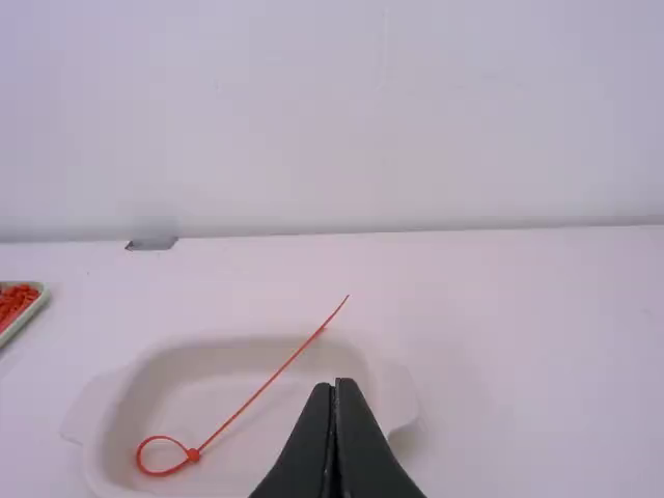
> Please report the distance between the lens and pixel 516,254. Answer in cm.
52.2 centimeters.
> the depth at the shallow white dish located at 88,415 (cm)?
27.0 centimeters.
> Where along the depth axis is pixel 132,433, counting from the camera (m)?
0.290 meters.
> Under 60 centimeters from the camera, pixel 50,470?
Yes.
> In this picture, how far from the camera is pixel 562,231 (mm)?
574 millimeters.
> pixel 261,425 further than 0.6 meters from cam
No.
